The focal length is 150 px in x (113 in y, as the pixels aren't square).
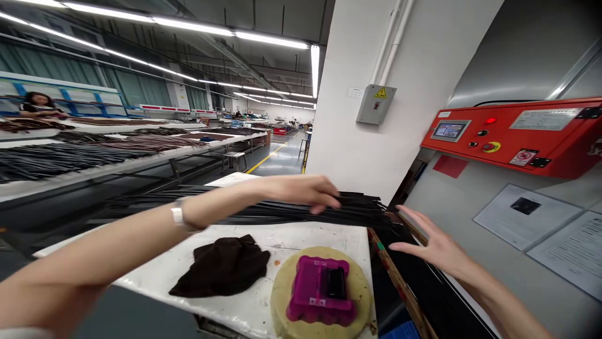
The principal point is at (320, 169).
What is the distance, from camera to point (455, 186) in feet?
3.335

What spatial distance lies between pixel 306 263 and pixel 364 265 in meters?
0.190

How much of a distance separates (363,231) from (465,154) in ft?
2.533

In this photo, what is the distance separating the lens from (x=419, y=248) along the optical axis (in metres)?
0.253

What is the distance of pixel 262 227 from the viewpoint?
0.486 m

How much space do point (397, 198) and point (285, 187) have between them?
215.6 cm

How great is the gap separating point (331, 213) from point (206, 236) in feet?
1.286

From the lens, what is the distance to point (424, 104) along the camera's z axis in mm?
893

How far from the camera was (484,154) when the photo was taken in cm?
71.1

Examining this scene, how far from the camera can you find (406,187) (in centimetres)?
224.4

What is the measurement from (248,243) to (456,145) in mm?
1113

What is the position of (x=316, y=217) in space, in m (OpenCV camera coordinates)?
(-0.014, 0.232, 0.549)

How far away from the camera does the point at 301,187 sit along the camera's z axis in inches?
7.61

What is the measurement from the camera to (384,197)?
4.307 ft

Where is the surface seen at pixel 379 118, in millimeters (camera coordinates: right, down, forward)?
(360, -409, 917)

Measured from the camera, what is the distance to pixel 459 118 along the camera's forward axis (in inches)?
32.58

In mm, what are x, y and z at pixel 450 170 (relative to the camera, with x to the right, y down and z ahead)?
(1070, 15, 1244)
